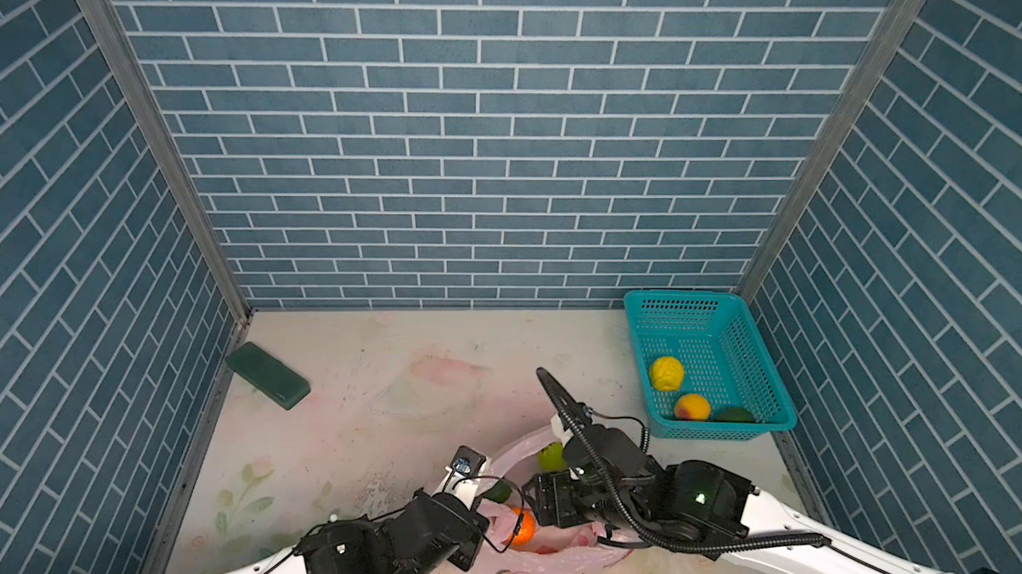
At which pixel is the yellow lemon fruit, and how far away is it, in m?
(667, 372), 1.054 m
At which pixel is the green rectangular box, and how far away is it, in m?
(284, 385), 1.101 m
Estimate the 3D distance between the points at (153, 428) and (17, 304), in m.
0.34
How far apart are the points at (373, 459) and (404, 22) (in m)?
0.75
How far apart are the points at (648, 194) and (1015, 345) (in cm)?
59.9
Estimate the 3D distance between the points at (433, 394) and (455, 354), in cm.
12.0
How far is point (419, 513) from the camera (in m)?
0.51
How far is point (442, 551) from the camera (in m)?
0.52
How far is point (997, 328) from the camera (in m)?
0.65
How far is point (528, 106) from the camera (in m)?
0.90
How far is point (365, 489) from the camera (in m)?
0.95
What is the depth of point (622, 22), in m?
0.80
